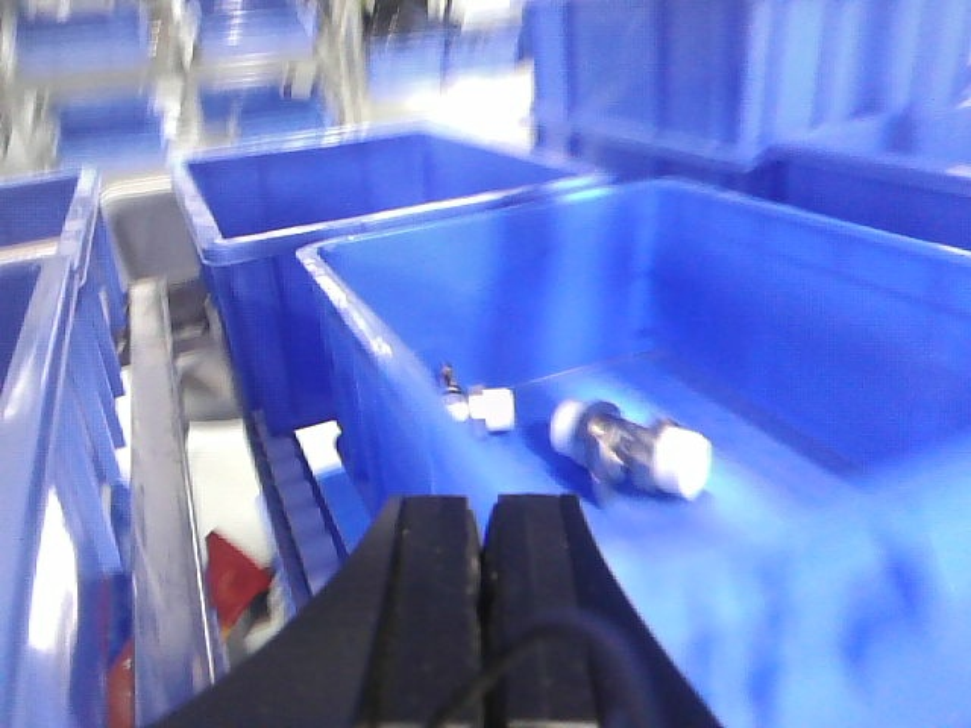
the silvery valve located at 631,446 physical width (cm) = 4
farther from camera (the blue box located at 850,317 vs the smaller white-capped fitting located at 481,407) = smaller white-capped fitting
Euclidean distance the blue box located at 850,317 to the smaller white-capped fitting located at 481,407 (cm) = 25
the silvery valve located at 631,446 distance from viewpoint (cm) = 48
